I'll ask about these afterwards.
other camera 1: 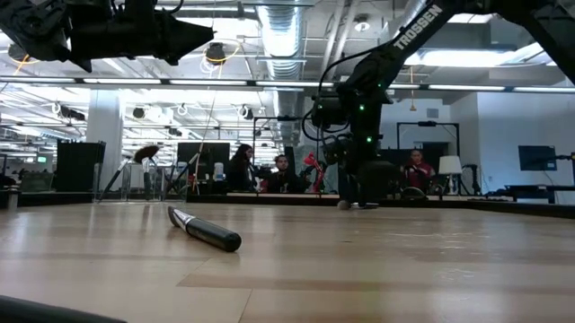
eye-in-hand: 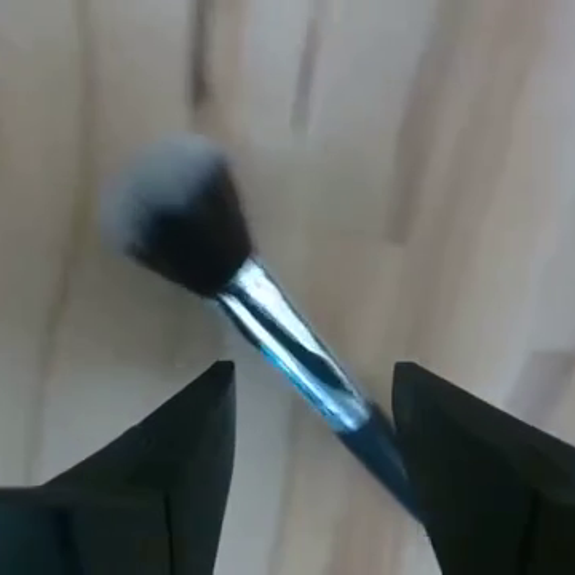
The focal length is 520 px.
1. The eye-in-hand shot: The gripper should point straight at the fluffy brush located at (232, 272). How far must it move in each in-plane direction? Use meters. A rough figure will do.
0.02 left, then 0.02 up
